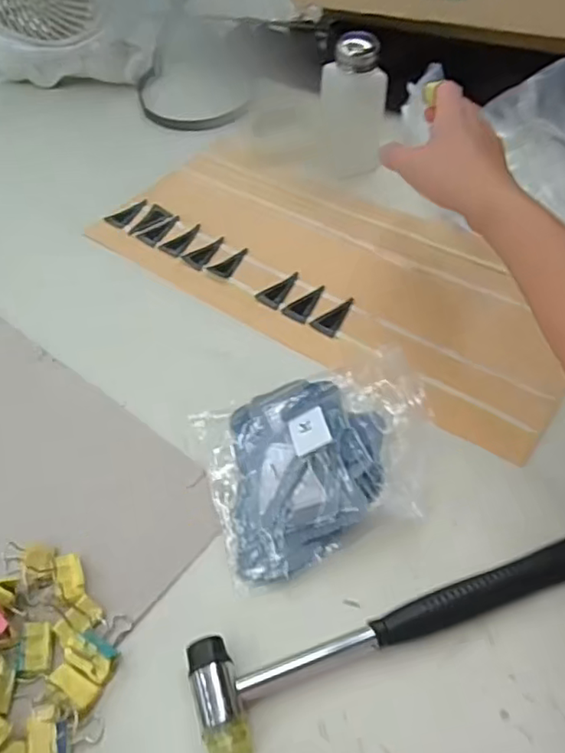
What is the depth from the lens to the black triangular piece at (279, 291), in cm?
52.1
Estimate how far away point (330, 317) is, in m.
0.494
